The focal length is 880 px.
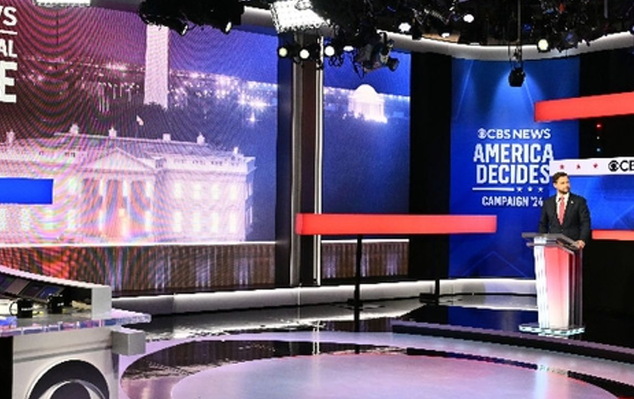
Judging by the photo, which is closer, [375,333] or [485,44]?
[375,333]

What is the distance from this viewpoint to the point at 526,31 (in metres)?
12.5

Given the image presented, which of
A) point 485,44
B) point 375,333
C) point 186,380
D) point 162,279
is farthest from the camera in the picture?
point 485,44

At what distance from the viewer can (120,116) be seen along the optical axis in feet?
33.0

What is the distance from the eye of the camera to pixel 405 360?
707 cm

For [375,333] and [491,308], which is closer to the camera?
[375,333]

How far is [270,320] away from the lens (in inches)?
378

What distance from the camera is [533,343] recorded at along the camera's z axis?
304 inches

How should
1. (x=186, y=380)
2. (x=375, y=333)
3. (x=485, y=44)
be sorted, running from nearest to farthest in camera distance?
(x=186, y=380), (x=375, y=333), (x=485, y=44)

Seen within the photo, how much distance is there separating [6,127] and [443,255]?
6151 millimetres

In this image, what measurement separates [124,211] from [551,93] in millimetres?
6136

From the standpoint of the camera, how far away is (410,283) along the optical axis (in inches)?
478

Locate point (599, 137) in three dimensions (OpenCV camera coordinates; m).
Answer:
(3.54, -0.78, 11.04)

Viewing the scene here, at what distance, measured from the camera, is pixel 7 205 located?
30.4 feet

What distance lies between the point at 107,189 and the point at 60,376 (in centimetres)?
645

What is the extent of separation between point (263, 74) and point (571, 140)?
4.29 m

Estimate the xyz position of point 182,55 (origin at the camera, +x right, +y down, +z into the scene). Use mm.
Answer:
(-1622, -1742, 10549)

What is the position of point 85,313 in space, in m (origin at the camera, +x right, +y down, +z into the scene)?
(-1.00, 0.49, 3.83)

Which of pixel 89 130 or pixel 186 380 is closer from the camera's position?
pixel 186 380

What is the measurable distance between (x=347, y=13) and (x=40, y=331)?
6.57 m

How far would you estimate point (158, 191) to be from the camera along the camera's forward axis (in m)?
10.3

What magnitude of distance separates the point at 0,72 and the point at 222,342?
381 centimetres

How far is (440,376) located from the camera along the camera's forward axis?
6.45 m
